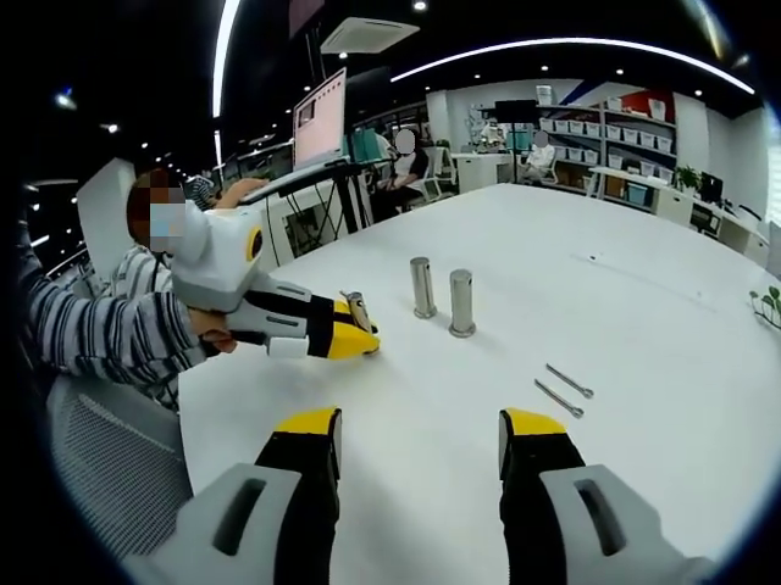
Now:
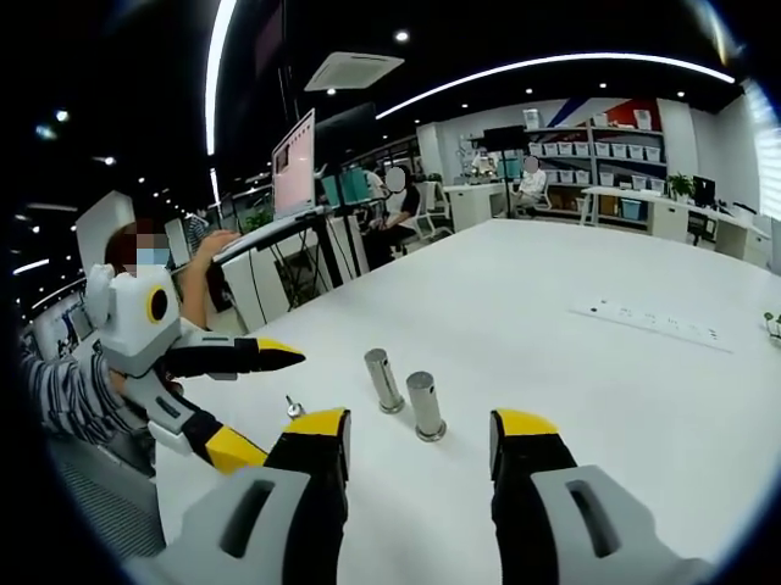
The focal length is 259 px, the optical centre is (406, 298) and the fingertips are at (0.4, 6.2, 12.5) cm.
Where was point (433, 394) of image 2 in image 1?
[470, 288]
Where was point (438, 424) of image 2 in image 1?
[469, 324]
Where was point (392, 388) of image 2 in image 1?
[429, 293]
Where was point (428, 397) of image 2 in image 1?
[466, 291]
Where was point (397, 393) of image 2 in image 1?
[432, 299]
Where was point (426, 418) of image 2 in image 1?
[461, 315]
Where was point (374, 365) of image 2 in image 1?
[417, 268]
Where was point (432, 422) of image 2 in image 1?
[465, 320]
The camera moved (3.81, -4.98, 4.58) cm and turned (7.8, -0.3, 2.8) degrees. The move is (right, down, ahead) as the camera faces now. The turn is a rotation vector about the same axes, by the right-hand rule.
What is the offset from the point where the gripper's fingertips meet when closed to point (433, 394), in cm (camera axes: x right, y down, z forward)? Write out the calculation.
Same point in image 1: (470, 288)
Lens distortion: too large to triangulate
Estimated depth: about 17.4 cm
Right of the camera: about 1.9 cm
Down from the camera: about 6.8 cm
Offset = (right, down, depth) - fingertips = (1.9, 6.8, 17.4) - (0.4, 6.2, 12.5) = (1.5, 0.6, 4.9) cm
Between the fingers? no
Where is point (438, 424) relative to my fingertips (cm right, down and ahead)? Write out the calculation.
Same point in image 1: (469, 324)
Lens distortion: too large to triangulate
Estimated depth: about 18.9 cm
Right of the camera: about 2.6 cm
Down from the camera: about 10.2 cm
Offset = (right, down, depth) - fingertips = (2.6, 10.2, 18.9) - (0.4, 6.2, 12.5) = (2.2, 4.0, 6.4) cm
Between the fingers? no
